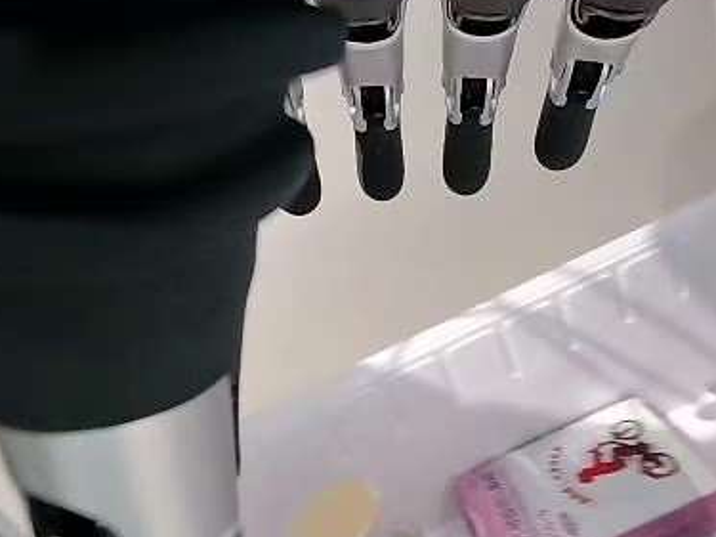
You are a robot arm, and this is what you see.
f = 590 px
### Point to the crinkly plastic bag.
Not found.

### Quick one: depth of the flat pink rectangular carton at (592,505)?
~247 millimetres.

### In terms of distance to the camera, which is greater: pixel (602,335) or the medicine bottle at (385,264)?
Not in view.

